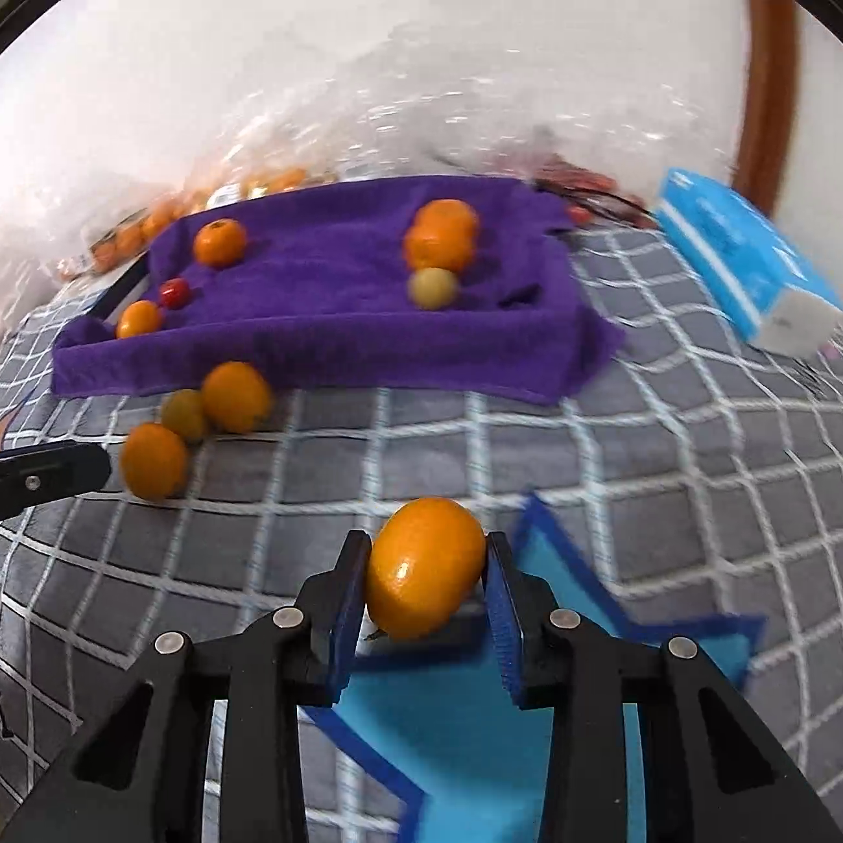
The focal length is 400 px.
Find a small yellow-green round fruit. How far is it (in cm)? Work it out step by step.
Location: (431, 288)
Endpoints: (408, 288), (458, 288)
Apparent size = 458 − 408 = 50 px
Physical size ≈ 2.6 cm
Distance from the camera = focal length × physical size ÷ apparent size = 400 × 2.6 ÷ 50 = 20.8 cm
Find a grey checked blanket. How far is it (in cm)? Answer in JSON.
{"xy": [712, 475], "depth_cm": 13.6}
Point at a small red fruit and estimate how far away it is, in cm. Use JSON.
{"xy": [176, 294], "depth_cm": 23.6}
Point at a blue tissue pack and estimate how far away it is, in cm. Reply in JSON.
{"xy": [705, 220], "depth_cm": 19.8}
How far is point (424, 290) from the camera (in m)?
0.194
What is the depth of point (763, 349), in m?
0.183
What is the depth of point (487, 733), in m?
0.094
